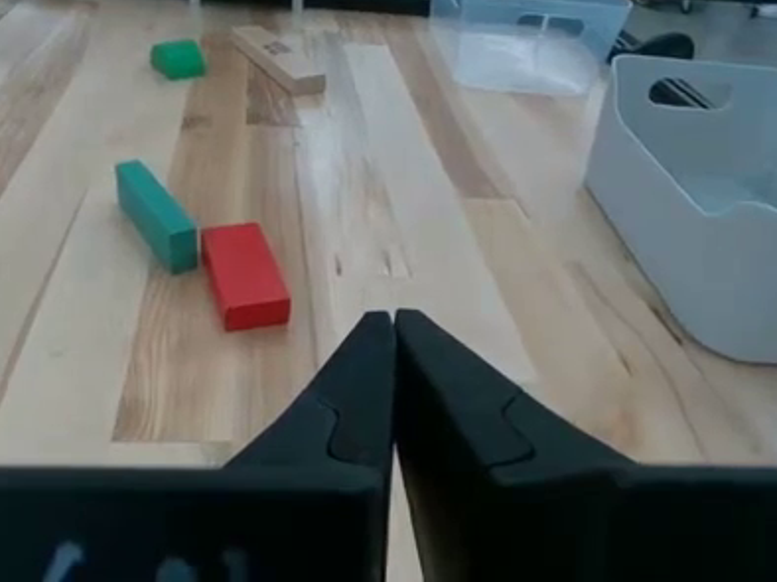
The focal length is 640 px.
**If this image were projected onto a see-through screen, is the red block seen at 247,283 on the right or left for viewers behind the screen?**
right

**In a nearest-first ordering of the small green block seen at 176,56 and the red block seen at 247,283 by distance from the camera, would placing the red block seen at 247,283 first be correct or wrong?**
correct

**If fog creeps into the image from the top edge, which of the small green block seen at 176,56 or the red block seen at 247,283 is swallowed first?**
the small green block

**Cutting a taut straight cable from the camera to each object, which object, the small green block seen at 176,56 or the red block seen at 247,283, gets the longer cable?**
the small green block

